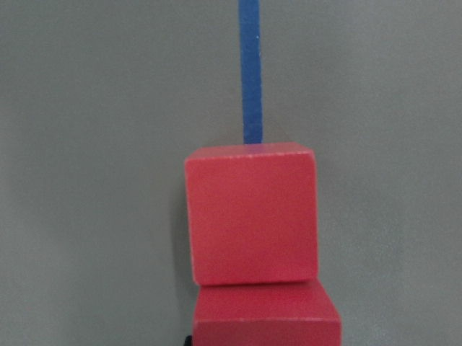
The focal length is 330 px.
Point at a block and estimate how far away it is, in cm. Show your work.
Location: (250, 192)
Edges: (189, 216), (316, 210)
Apparent size = sqrt((316 - 189)**2 + (216 - 210)**2) = 127 px
Physical size ~ 4.8 cm
Distance = focal length * physical size / apparent size = 330 * 4.8 / 127 = 12.5 cm
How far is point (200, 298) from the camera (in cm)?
12.6
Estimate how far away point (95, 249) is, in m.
0.18
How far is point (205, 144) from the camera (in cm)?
17.2
